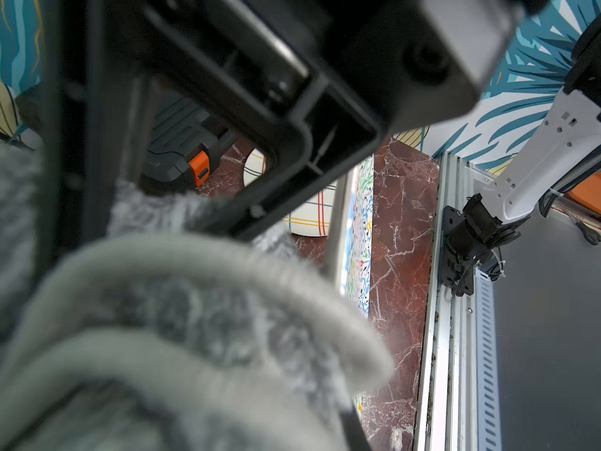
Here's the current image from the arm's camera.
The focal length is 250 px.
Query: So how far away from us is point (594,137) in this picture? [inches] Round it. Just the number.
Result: 10
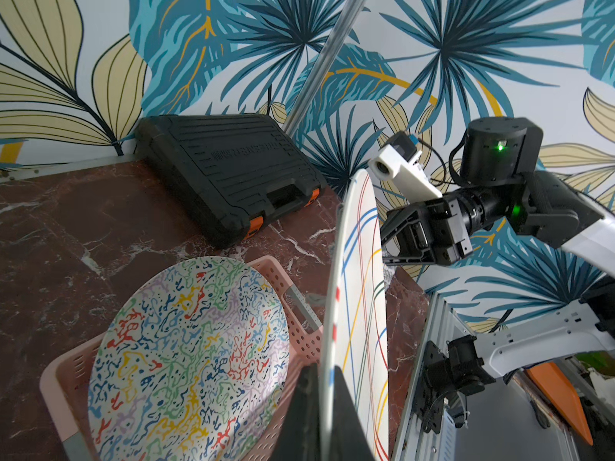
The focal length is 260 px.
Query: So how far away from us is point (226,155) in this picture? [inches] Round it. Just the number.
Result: 22
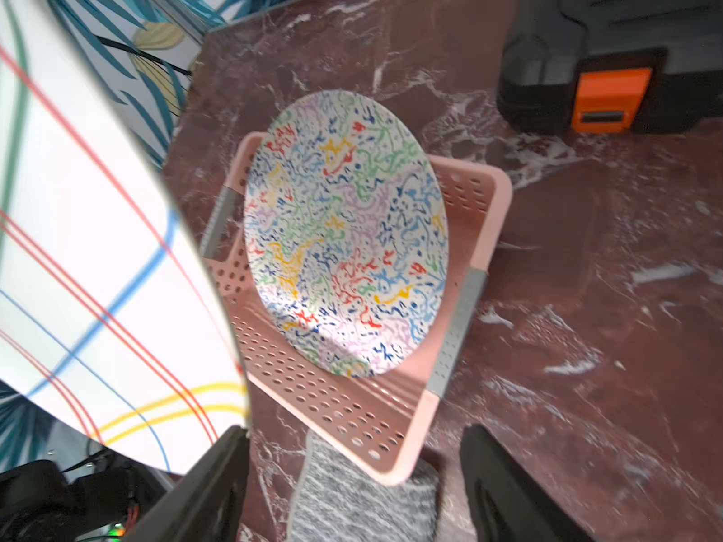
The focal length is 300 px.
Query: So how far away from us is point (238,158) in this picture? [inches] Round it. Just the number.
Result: 14
